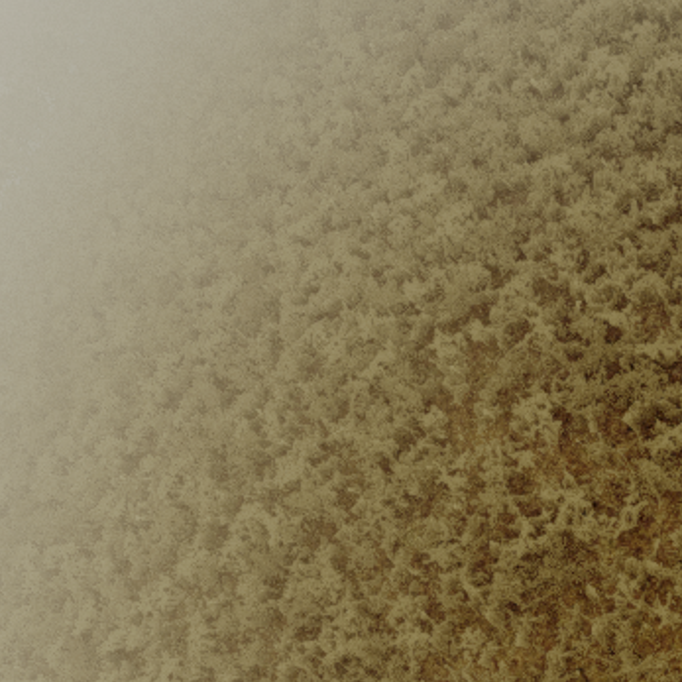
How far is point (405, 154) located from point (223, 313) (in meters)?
4.64

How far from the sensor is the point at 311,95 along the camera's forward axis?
14931 millimetres

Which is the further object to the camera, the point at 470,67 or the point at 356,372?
the point at 470,67

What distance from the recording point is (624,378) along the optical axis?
6.96 m

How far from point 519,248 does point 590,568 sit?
4.87 m

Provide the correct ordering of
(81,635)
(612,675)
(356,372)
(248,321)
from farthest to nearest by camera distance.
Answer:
1. (248,321)
2. (81,635)
3. (356,372)
4. (612,675)

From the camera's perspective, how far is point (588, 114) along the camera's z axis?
9643 mm

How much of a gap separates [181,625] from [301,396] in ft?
13.2

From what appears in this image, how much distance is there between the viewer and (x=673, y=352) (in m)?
6.88

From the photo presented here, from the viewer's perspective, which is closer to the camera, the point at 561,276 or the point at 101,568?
the point at 561,276

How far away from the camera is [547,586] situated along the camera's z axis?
6.78 metres

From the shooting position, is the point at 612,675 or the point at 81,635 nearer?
the point at 612,675

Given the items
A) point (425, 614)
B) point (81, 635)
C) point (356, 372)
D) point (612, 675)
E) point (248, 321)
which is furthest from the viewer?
point (248, 321)

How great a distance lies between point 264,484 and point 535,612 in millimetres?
4478

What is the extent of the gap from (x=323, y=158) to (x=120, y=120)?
11328 millimetres

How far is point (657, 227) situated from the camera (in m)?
8.41

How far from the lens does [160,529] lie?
10.0 metres

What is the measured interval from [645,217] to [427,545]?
509cm

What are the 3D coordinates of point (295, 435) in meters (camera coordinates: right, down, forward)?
(-0.73, 1.55, 10.06)

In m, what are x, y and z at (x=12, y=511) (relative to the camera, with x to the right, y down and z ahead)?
(-7.05, 3.70, 13.14)

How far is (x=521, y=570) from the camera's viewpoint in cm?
676

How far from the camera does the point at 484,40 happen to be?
12527 millimetres
